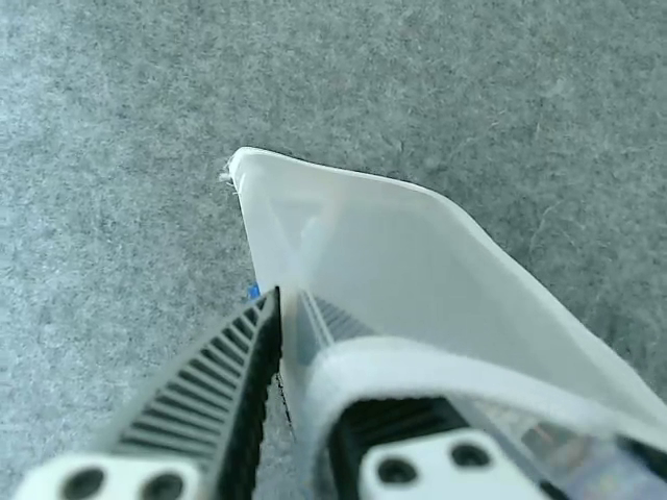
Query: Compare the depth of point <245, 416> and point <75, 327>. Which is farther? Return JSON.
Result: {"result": "point <75, 327>"}
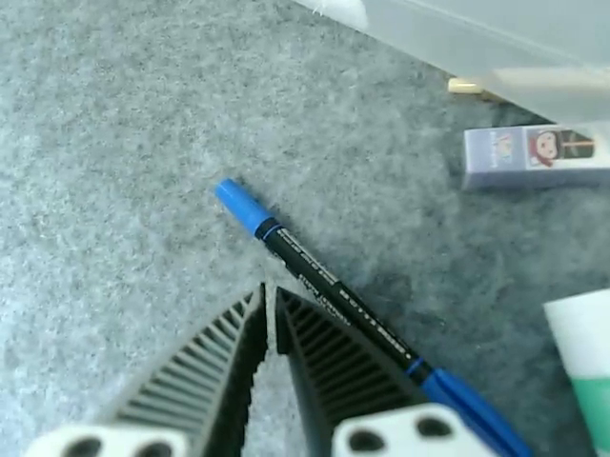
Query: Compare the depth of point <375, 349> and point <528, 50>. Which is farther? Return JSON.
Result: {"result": "point <528, 50>"}
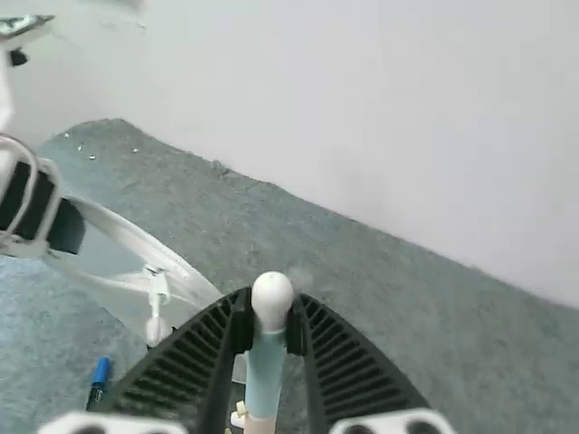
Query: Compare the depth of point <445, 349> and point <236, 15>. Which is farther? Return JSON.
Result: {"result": "point <236, 15>"}
